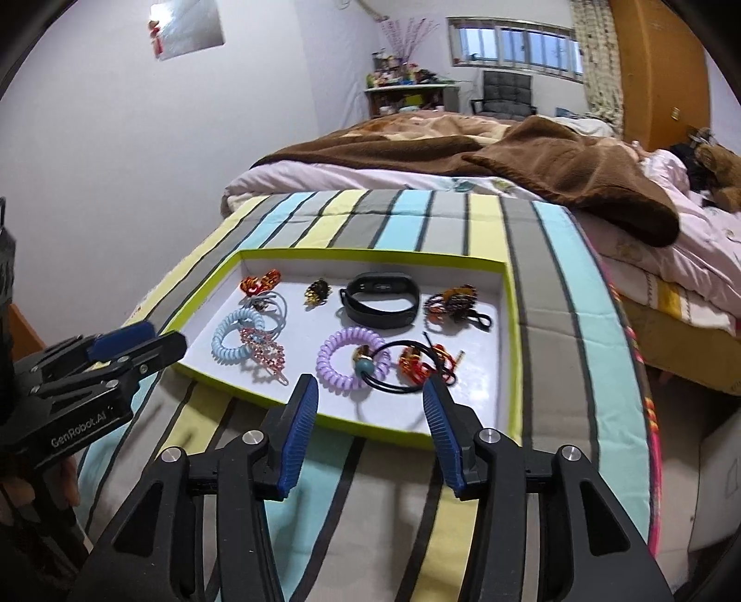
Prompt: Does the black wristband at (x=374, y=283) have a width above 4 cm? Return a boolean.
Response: True

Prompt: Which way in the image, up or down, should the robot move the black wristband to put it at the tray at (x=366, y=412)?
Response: Down

